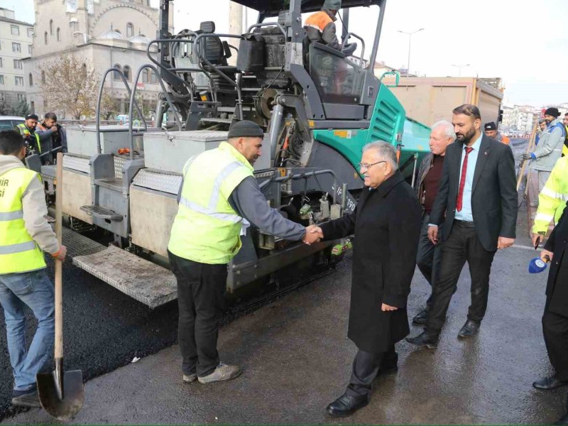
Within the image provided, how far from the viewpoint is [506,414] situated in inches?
110

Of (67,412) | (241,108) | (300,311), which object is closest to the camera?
(67,412)

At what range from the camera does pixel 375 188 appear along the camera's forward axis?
8.77 feet

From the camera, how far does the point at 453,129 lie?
12.5 feet

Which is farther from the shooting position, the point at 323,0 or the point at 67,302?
the point at 323,0

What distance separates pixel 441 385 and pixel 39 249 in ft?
9.01

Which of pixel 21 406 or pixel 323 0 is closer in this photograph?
pixel 21 406

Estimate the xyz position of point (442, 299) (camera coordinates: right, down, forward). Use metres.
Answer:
(1.23, 0.67, 3.53)

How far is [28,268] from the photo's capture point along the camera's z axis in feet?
8.61

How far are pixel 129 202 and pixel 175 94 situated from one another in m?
2.25

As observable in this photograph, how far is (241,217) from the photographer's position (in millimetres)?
2848

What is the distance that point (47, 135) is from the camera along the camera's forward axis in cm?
729

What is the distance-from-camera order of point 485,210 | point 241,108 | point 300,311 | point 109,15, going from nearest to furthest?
point 485,210
point 300,311
point 241,108
point 109,15

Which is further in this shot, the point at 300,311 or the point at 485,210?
the point at 300,311

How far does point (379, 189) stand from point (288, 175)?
5.25 feet

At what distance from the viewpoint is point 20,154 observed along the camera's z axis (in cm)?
270

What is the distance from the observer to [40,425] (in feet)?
8.42

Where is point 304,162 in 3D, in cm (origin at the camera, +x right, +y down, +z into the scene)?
(20, -50, 454)

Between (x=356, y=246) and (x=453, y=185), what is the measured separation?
126 centimetres

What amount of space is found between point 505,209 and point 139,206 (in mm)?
2980

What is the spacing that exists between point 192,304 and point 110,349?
97 centimetres

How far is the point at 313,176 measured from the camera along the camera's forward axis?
446 cm

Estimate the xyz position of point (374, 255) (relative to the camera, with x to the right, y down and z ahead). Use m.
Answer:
(0.52, 0.25, 2.61)
